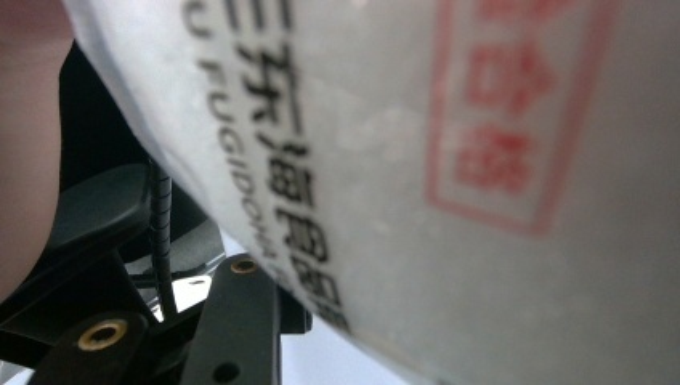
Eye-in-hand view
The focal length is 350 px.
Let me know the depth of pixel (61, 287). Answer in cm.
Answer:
24.0
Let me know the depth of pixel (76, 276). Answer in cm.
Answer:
24.2
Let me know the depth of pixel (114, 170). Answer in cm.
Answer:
28.8
